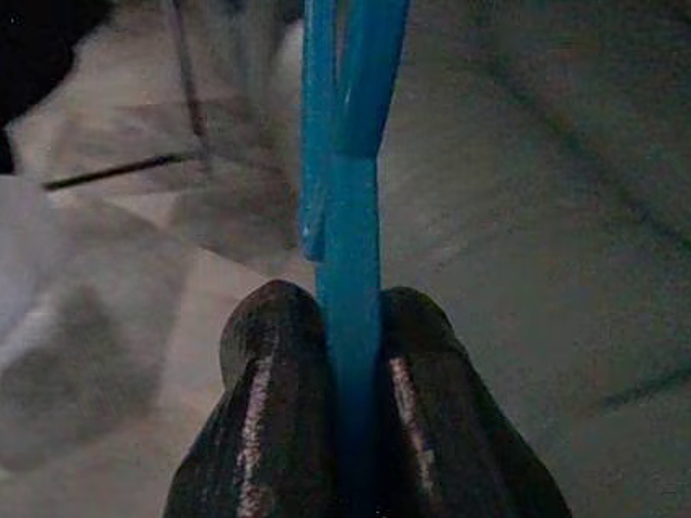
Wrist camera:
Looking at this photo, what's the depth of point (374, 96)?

about 0.076 m

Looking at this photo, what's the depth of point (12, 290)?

about 0.857 m

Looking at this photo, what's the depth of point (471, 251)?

about 0.494 m

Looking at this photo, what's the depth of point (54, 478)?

about 0.779 m

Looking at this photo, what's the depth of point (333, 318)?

about 0.075 m

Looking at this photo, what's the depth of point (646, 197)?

about 0.571 m

